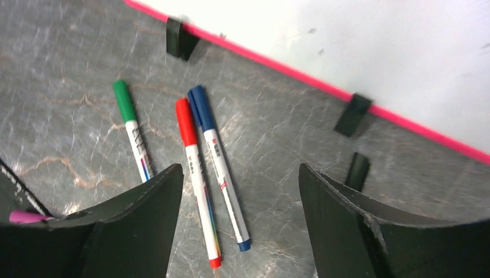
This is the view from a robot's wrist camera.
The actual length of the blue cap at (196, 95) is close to 3.8 cm.
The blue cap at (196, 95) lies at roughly 21.0 cm from the camera.
